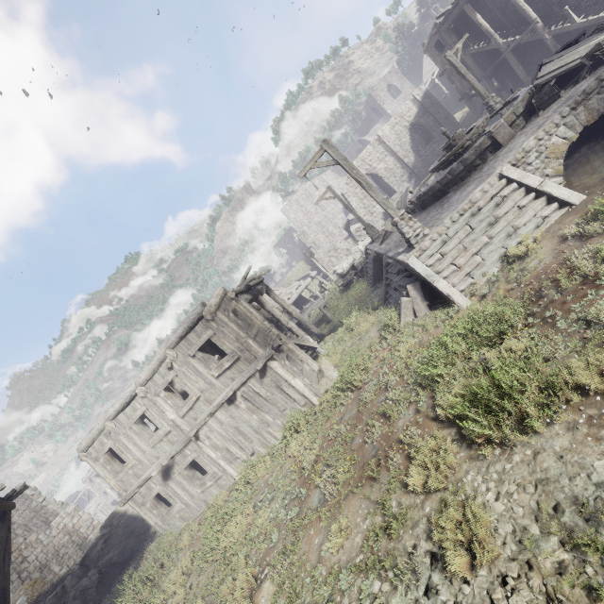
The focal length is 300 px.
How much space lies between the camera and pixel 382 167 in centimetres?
3344

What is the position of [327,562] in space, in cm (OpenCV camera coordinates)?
(45, 468, 542)

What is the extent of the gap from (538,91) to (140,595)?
73.7 feet

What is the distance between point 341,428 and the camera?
820 centimetres

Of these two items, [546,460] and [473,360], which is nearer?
[546,460]

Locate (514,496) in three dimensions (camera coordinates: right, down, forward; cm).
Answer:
(269, 246, 382)

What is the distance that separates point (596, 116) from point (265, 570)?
14404mm

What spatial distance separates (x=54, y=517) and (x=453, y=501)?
2979 centimetres

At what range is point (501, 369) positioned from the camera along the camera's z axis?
5.13 m

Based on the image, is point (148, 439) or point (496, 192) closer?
point (496, 192)

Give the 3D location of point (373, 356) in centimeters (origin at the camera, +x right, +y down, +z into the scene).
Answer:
(244, 186, 1036)

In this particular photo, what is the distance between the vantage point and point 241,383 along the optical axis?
36.6 feet

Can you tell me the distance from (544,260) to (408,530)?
21.2 ft

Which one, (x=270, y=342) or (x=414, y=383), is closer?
(x=414, y=383)

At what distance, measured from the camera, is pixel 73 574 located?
1630cm

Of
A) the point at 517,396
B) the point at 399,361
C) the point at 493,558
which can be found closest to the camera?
the point at 493,558

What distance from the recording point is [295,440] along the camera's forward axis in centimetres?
1014

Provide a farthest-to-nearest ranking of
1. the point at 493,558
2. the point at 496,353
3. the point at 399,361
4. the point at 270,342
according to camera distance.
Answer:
the point at 270,342 > the point at 399,361 > the point at 496,353 > the point at 493,558

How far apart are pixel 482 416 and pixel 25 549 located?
2771cm

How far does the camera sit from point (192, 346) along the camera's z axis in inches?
442

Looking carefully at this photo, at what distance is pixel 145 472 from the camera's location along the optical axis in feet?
41.4

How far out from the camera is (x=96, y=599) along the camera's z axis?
14.6m

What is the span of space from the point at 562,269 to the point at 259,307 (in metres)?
16.2
